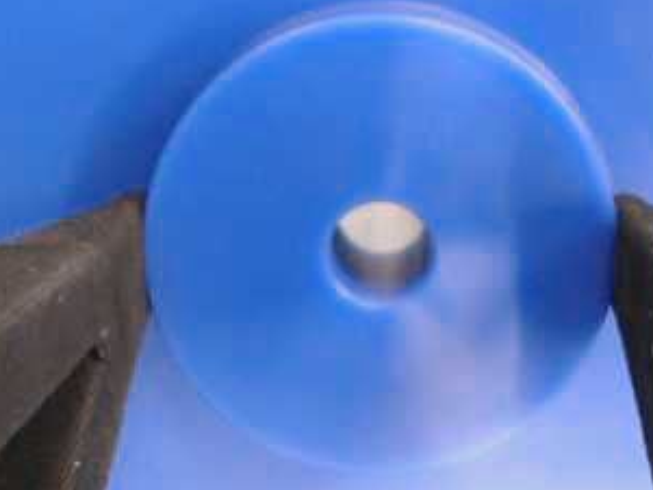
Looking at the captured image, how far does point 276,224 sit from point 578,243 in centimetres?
3.4

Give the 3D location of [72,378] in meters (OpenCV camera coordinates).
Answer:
(-0.026, 0.014, 0.145)

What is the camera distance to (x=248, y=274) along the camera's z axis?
6.20 inches

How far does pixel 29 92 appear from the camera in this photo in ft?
0.552

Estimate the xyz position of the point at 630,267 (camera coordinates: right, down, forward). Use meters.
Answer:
(0.034, 0.003, 0.153)

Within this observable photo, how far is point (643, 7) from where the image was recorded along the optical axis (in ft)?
0.528

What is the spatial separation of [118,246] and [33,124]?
27 millimetres

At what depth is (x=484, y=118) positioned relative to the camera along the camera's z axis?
150 mm

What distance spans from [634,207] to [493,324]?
2.1 cm

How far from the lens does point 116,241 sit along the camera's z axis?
0.494 feet

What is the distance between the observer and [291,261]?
157 mm

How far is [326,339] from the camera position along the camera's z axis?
0.160 meters

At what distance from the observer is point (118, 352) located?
0.507 ft

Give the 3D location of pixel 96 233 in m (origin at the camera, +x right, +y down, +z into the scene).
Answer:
(-0.024, -0.001, 0.148)

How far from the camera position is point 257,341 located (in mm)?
160

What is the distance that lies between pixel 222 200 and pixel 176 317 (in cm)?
1.5
